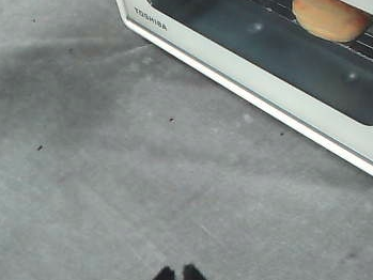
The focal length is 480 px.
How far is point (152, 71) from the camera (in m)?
0.473
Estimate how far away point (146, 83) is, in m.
0.465
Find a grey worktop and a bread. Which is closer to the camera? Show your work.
Grey worktop: at (41, 180), depth ≈ 42.1 cm
Bread: at (328, 15), depth ≈ 30.0 cm
Depths: 30.0 < 42.1
Closer to the camera: bread
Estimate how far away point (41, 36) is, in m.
0.521
